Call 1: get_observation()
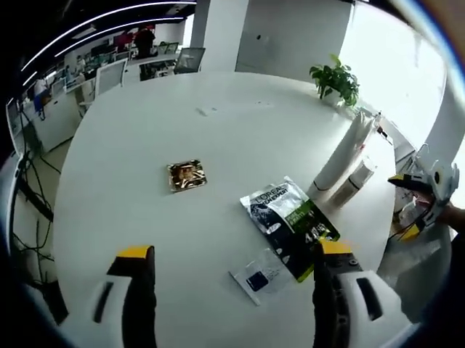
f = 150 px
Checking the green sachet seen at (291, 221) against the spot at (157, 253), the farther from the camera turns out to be the green sachet seen at (291, 221).
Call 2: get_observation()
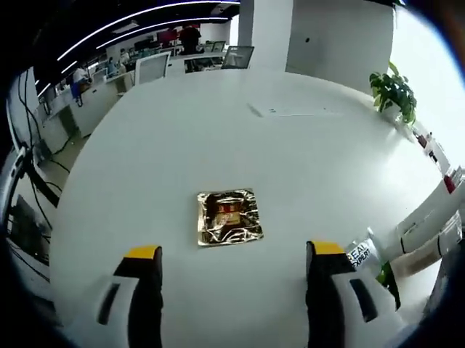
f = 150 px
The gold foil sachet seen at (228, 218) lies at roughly 15.0 centimeters from the camera.
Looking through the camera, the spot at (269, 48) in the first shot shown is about 219.3 centimeters away.
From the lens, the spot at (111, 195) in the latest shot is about 16.1 centimeters away.
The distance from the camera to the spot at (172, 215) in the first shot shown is 20.3 centimeters.
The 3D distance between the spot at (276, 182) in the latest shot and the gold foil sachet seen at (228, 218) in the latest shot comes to 7.5 centimeters.
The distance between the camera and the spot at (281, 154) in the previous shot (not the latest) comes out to 33.3 centimeters.
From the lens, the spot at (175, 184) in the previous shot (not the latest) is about 23.5 centimeters away.
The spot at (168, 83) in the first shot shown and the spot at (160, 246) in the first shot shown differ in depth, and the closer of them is the spot at (160, 246) in the first shot shown.
